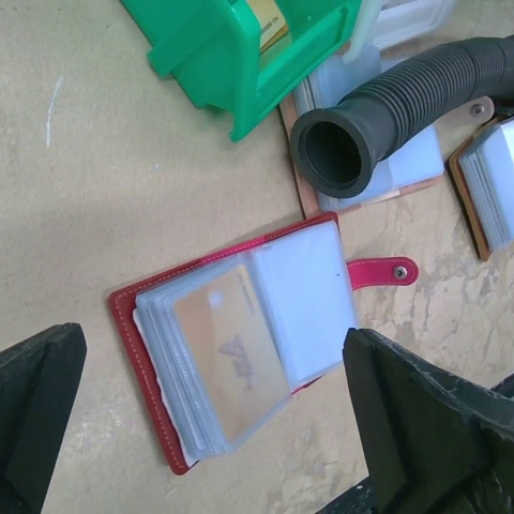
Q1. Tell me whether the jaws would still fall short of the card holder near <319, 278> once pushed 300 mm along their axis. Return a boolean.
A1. false

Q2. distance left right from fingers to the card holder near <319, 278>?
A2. 59 mm to the right

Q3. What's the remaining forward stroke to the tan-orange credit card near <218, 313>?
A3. 65 mm

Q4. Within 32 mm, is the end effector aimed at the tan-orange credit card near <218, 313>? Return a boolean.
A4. false

